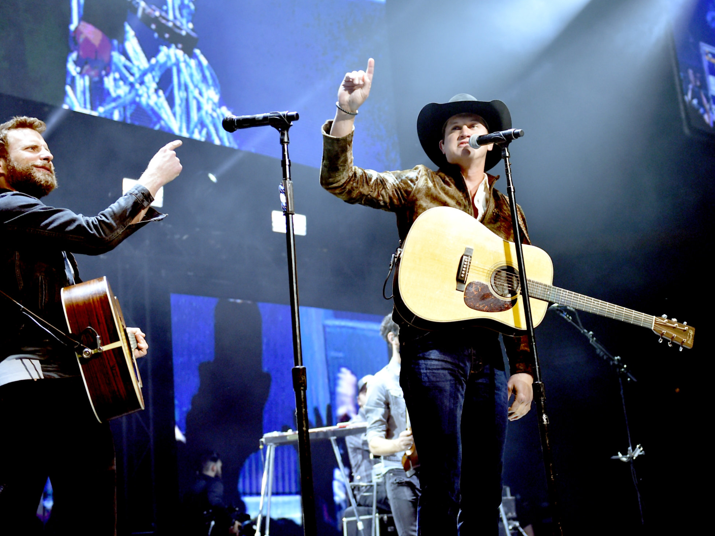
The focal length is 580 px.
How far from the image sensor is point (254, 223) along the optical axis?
6.88 meters

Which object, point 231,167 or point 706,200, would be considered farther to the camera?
point 231,167

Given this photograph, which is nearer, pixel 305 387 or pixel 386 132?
pixel 305 387

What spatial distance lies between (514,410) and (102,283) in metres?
1.69

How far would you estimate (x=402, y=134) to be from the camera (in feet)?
22.7

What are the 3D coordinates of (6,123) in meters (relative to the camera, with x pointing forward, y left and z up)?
(2.19, 1.34, 0.55)

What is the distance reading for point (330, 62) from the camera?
6.11 m

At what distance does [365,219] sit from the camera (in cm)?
760

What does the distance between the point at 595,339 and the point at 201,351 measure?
166 inches

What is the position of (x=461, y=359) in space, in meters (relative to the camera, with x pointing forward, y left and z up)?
(2.13, -0.38, -0.33)

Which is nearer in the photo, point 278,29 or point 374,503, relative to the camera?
point 374,503

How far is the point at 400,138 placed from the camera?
6960 millimetres

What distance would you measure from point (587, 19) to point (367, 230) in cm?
348

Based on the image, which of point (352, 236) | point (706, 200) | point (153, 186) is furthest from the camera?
point (352, 236)

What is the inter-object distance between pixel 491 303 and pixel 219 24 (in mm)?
4479

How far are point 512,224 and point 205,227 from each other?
4.81 metres

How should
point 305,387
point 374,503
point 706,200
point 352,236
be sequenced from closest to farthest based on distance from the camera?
point 305,387 → point 374,503 → point 706,200 → point 352,236

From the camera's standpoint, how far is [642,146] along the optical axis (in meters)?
5.66

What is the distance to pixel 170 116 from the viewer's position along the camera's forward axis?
538 centimetres

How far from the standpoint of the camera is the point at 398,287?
2138 millimetres

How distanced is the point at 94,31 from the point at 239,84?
131 centimetres

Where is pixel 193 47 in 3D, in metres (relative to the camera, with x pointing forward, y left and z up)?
(5.41, 1.53, 2.07)

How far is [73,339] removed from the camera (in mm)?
1977
